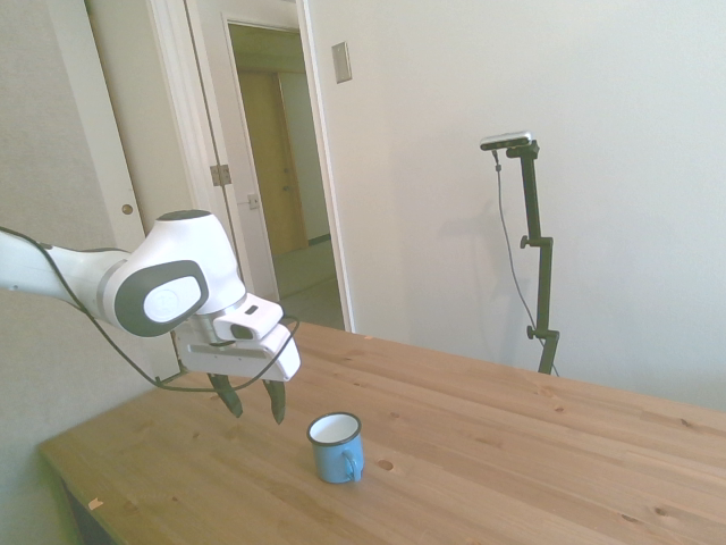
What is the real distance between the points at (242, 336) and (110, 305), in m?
0.16
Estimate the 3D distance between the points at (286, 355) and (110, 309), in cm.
22.6
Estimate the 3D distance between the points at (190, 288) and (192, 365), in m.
0.21
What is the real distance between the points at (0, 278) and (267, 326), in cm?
29.9
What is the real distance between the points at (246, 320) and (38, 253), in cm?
25.2
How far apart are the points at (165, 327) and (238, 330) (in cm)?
10.0
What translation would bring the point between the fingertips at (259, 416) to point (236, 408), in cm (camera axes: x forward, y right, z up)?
0.5, -3.8, 1.1
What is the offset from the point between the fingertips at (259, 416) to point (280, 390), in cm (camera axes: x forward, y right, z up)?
-3.9, 4.2, 5.2
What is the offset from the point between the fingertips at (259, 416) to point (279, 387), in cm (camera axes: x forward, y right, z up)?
-4.3, 4.1, 5.7
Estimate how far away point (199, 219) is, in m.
0.57
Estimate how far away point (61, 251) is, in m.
0.56
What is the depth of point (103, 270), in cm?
54.8
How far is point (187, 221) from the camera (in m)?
0.56
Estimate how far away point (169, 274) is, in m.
0.53
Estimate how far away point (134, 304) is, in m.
0.51
